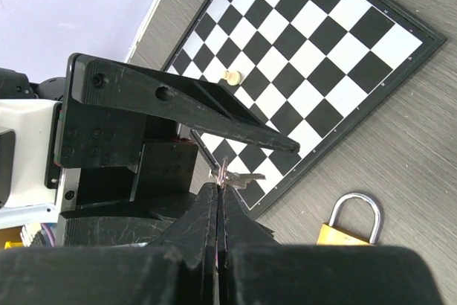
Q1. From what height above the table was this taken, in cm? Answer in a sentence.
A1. The camera is at 39.8 cm.

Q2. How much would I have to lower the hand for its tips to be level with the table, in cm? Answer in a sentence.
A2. I'd estimate 28.1 cm.

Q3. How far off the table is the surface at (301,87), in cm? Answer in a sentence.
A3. It's 2.0 cm up.

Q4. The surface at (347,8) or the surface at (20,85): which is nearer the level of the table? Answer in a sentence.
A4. The surface at (347,8) is lower.

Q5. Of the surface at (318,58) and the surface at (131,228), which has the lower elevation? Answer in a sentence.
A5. It's the surface at (318,58).

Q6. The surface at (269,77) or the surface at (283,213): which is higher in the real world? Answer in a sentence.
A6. It's the surface at (269,77).

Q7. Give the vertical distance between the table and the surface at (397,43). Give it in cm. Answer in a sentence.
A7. Its height is 2.0 cm.

